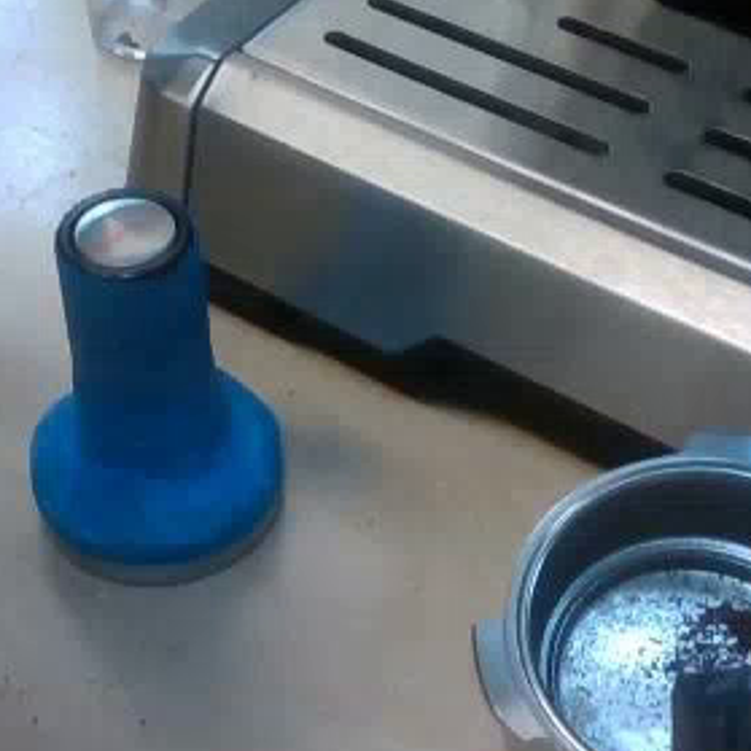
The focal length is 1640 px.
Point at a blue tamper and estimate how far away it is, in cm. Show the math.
Location: (160, 453)
Opposite edges: (156, 195), (156, 580)
Span in the image = 580 - 195 = 385 px
Actual span ≈ 7.6 cm
Distance = focal length * actual span / span in the image = 1640 * 7.6 / 385 = 32.4 cm
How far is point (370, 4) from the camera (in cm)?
35.2
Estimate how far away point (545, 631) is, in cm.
24.6
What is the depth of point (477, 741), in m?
0.297
